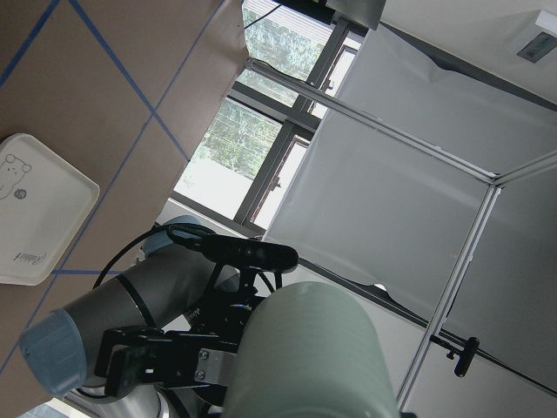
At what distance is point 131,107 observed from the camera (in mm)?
805

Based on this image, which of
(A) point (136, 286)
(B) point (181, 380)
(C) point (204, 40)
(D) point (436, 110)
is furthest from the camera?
(D) point (436, 110)

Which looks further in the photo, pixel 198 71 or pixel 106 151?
pixel 198 71

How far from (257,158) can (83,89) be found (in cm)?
216.3

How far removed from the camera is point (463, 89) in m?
2.74

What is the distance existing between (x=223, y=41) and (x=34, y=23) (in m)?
0.64

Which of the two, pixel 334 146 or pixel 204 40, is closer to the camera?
pixel 204 40

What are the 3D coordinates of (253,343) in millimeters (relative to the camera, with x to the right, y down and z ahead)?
(-9, 47, 142)

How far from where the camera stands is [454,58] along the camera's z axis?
9.052 ft

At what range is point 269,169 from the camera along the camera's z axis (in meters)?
2.76

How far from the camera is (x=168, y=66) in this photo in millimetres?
863

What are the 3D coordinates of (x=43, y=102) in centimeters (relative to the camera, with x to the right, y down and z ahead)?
(-33.6, -15.5, 57.4)

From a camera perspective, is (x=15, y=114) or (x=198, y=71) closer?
(x=15, y=114)

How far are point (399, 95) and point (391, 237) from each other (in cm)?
98.1

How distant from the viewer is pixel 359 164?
2.58 meters

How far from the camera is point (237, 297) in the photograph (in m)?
0.36

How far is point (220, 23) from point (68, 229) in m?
0.60

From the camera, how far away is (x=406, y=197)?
2.55 m

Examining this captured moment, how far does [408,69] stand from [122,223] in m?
2.38

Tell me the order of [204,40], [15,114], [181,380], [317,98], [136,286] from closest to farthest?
[181,380] < [136,286] < [15,114] < [204,40] < [317,98]

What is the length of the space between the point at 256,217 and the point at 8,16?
2331 mm

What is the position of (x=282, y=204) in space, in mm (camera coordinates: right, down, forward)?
(25, -41, 2572)

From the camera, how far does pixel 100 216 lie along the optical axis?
0.91 meters
